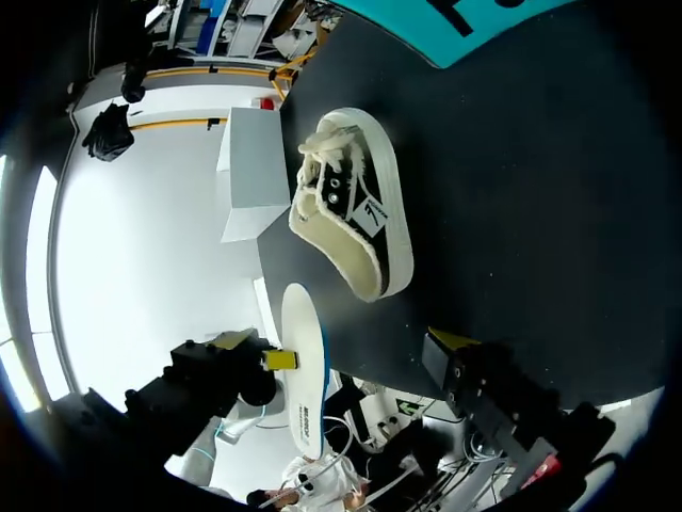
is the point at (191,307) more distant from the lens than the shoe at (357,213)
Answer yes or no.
Yes.
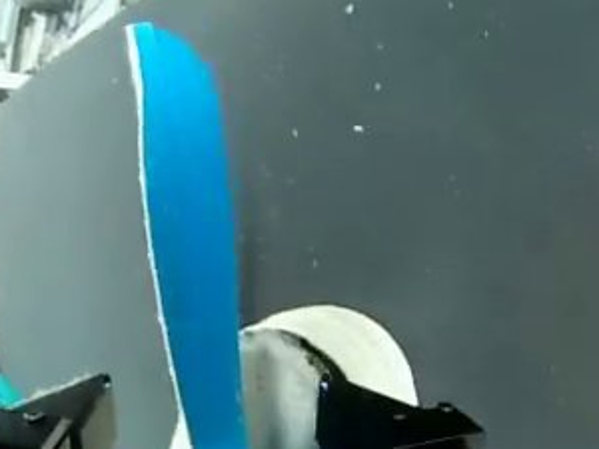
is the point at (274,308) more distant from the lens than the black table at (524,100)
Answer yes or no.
Yes.
